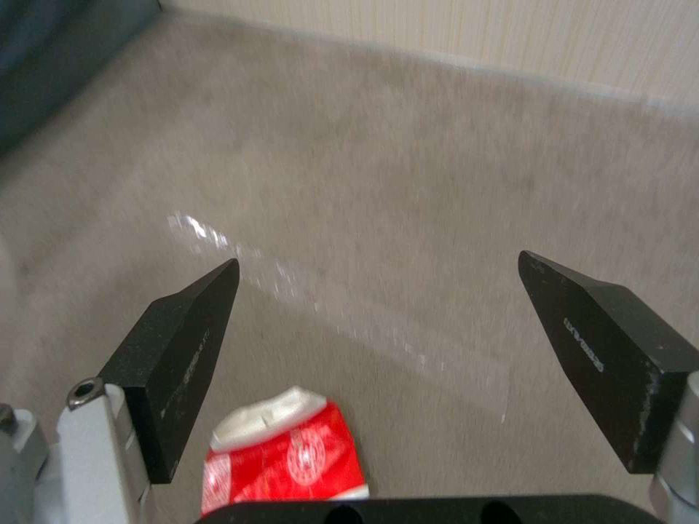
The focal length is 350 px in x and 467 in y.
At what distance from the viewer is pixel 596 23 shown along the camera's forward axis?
49.6 centimetres

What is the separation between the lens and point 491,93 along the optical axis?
1.837 ft

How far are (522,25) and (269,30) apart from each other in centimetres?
47.0

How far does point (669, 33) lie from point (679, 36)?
0.037 ft

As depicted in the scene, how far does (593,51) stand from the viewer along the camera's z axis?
20.06 inches

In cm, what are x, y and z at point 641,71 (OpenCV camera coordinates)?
(40.9, -20.2, 49.4)

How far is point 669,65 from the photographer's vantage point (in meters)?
0.478

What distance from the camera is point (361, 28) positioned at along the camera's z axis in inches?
25.53

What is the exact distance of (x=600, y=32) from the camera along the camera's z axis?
499mm

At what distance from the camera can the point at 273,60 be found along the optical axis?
667mm

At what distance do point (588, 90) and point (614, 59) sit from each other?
41 millimetres

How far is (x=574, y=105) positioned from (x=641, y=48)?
3.57 inches

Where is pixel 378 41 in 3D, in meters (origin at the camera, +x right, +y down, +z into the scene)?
(0.051, -0.302, 0.641)

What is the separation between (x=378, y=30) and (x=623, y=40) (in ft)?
1.209

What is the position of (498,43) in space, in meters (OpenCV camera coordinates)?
(0.232, -0.259, 0.554)

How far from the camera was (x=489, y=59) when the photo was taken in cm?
56.8

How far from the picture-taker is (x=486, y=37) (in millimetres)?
557
